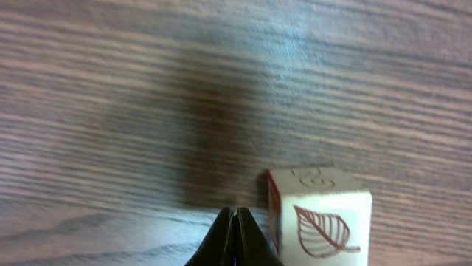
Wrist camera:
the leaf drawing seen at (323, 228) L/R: Right
